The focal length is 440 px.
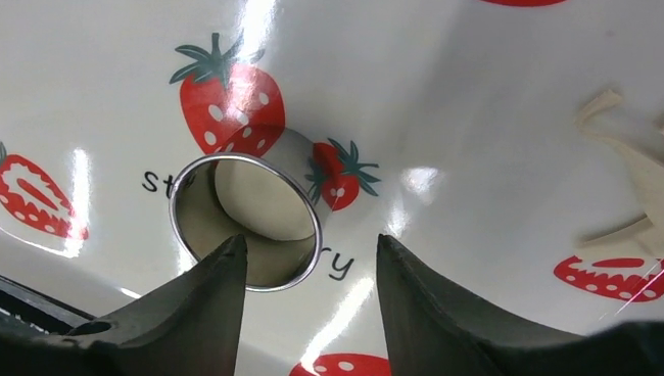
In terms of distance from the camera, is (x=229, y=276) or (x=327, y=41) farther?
(x=327, y=41)

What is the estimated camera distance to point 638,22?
13.6 centimetres

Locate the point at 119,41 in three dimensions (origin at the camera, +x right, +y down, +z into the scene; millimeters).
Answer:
(-87, -60, 177)

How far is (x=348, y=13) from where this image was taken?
0.153m

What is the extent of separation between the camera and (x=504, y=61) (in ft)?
0.491

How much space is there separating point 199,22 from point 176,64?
0.021m

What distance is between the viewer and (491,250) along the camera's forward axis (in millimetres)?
184

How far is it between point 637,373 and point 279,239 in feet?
0.576

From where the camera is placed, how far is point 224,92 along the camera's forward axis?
178mm

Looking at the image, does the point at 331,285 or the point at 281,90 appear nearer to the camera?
the point at 281,90

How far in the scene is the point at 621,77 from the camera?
0.143 metres

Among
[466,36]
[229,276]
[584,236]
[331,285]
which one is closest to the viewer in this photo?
[229,276]

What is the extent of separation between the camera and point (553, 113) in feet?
0.504

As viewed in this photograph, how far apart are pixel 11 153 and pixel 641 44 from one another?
0.273 meters

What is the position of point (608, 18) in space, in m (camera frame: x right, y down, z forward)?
(0.084, -0.051, 0.137)

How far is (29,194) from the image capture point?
0.757 ft

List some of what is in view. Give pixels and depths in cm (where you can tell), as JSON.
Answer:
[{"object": "ring", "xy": [244, 221]}, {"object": "tray", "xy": [499, 69], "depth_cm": 15.1}]

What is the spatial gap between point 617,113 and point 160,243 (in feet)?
0.676
